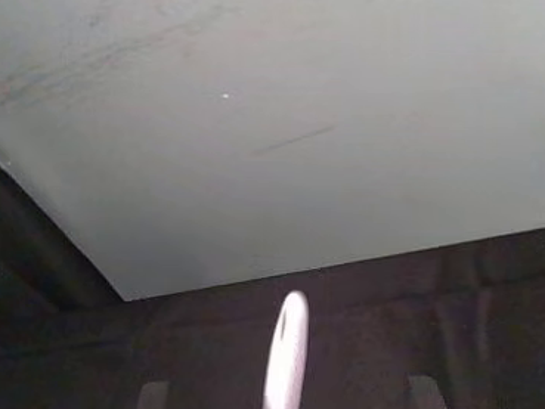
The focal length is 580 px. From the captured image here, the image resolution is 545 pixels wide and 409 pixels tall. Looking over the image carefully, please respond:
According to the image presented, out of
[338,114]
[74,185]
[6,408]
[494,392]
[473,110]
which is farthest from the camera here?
[74,185]

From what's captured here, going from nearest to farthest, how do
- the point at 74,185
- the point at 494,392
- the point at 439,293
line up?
the point at 494,392, the point at 439,293, the point at 74,185

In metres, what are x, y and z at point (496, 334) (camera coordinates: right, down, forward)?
(0.128, 0.074, 0.338)

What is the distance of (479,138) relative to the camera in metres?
0.679

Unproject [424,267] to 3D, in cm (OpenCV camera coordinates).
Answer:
(10.3, 4.3, 40.2)

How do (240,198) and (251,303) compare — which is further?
(240,198)

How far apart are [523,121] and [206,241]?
1.582 ft

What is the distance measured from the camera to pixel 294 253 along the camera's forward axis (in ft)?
2.880

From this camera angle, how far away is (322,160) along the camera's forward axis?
75.0 cm

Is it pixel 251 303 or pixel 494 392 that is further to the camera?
pixel 251 303

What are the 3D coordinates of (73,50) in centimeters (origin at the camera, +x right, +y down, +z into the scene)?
(-25.5, -19.7, 72.6)

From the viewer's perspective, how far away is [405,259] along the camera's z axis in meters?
0.415

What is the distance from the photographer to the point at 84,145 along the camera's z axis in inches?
32.78

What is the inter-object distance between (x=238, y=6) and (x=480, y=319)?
0.438 m

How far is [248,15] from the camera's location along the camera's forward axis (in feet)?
2.107

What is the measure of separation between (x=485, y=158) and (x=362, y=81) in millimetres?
174

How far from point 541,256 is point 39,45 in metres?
0.642

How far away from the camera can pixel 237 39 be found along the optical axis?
66.5 cm

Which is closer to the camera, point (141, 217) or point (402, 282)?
point (402, 282)

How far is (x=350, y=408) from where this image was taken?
1.158ft

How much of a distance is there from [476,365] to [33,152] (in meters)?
0.738

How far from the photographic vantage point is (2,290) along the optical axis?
93.0 cm

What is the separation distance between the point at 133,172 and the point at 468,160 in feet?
1.507
